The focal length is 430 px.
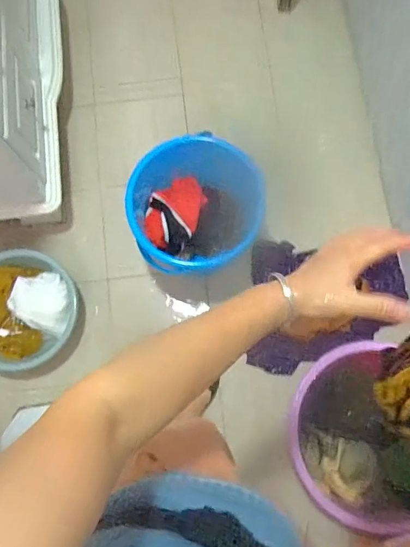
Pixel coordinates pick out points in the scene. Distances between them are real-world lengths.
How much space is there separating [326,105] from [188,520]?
1327 mm

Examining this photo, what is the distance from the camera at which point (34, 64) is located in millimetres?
1108

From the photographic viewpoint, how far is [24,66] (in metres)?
1.05

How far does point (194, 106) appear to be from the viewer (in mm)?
1371

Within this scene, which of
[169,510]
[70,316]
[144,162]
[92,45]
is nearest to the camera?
[169,510]

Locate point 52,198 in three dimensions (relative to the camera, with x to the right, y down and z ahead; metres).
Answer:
(-0.402, -0.196, 1.134)

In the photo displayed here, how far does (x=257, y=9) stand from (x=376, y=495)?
1.40 meters

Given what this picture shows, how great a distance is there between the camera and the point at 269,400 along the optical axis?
1.15 m

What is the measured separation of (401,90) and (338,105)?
11.00 inches

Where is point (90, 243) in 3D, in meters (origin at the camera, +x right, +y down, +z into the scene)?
(-0.336, -0.087, 1.265)

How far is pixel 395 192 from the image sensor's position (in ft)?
4.04

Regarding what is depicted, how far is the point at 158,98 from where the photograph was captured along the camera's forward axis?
1.34m

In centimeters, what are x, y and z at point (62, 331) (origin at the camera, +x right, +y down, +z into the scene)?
(-36.6, 14.9, 110.5)

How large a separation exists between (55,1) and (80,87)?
0.775 feet

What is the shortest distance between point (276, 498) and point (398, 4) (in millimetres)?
1268

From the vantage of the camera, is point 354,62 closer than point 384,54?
No

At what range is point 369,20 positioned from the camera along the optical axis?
1.21m

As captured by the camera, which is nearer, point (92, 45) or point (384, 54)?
point (384, 54)

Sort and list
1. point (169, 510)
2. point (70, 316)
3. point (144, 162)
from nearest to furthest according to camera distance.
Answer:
point (169, 510), point (144, 162), point (70, 316)

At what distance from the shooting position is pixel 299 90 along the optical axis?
1391 millimetres

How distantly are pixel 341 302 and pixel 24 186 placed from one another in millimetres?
1393

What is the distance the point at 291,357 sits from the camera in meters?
1.19

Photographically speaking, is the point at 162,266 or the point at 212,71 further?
the point at 212,71
